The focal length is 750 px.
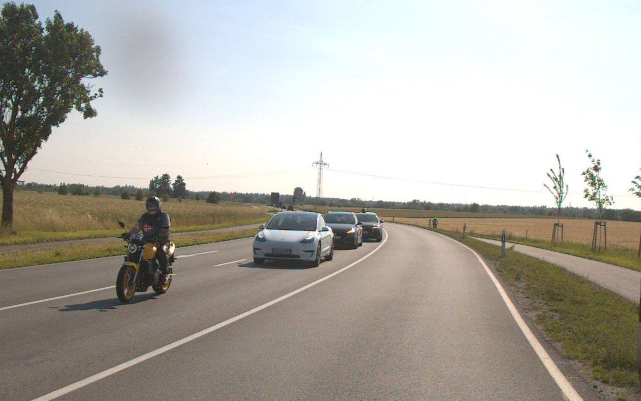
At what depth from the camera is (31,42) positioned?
29051 mm

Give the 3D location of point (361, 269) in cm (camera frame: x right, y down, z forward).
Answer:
(107, 173, 1989)

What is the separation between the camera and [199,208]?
63123 millimetres

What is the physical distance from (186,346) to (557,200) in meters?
51.6

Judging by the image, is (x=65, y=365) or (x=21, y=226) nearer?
(x=65, y=365)

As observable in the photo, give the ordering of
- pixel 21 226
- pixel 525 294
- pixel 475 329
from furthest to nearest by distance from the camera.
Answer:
pixel 21 226
pixel 525 294
pixel 475 329

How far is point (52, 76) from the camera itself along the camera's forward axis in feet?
101

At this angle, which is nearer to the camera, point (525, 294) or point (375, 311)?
point (375, 311)

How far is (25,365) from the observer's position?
6.83 m

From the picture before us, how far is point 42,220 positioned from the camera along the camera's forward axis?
3669cm

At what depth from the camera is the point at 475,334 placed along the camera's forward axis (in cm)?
995

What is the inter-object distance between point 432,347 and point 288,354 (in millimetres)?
1934

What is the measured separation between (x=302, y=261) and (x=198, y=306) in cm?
1101

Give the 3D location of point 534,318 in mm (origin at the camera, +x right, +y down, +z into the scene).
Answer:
(3313, 1741, 11804)

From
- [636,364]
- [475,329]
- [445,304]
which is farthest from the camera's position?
[445,304]

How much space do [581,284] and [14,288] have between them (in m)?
13.3

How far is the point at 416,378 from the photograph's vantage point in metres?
7.20

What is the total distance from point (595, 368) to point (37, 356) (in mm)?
5722

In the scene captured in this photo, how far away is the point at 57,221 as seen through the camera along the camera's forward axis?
3756 centimetres

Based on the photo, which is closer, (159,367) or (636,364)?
(159,367)

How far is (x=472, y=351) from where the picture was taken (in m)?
8.55

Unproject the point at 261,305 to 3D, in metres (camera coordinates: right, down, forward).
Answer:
(-0.94, 1.59, 11.91)

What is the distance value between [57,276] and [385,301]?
23.5 feet
